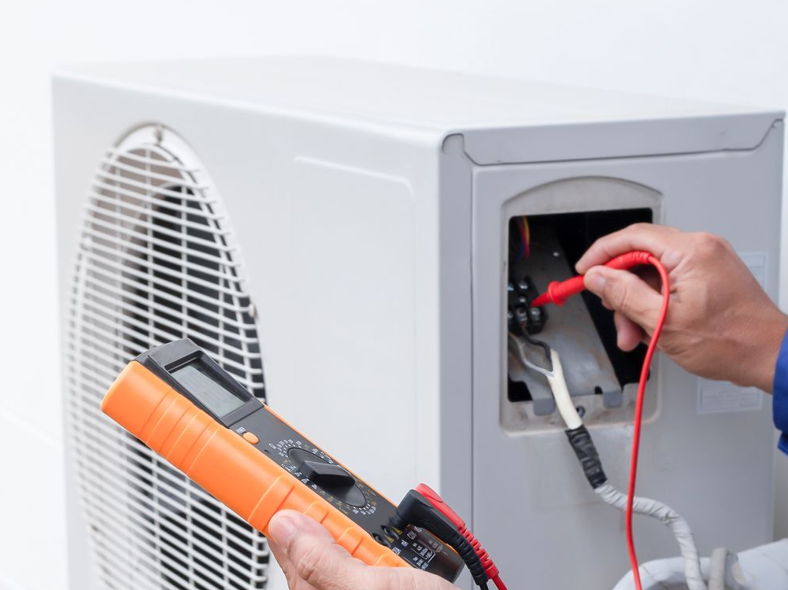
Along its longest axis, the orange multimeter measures 0.21 m.
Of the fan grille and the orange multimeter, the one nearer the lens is the orange multimeter.
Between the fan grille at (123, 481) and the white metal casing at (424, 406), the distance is 0.39 m.
